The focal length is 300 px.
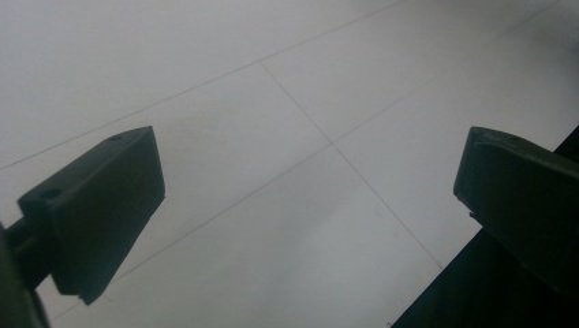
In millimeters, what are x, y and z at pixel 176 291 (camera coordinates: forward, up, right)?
(155, -67, -59)

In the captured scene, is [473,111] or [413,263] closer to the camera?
[413,263]

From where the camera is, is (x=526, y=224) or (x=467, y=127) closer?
(x=526, y=224)

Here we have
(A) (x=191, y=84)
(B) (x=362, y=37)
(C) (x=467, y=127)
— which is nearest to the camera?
(A) (x=191, y=84)

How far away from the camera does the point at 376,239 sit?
0.19 meters

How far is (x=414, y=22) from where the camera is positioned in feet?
0.98

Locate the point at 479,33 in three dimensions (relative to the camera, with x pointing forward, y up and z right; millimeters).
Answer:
(308, 137, 200)

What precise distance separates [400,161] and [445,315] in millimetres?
101

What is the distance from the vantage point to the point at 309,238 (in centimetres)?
18.0

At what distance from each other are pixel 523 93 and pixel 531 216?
0.28 m

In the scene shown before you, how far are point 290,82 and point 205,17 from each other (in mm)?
99

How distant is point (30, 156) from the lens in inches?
6.95

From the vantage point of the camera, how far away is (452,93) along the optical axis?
0.851ft

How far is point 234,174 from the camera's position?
0.631ft

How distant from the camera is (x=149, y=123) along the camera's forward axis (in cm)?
19.9

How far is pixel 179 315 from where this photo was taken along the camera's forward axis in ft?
0.49

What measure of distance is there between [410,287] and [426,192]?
0.07m

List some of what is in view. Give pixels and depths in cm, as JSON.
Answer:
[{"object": "white sheet", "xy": [287, 137], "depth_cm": 21.2}]
